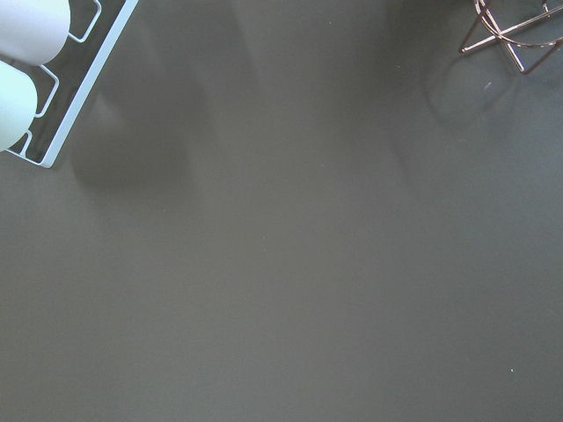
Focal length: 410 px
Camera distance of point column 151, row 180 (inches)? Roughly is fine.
15 inches.
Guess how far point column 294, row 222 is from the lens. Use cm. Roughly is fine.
37 centimetres.
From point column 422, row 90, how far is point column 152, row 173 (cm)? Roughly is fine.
27 centimetres.
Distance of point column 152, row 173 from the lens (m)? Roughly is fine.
0.39 metres.
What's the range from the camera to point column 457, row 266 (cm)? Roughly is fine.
36 centimetres.
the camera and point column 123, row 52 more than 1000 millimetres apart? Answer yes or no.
No.
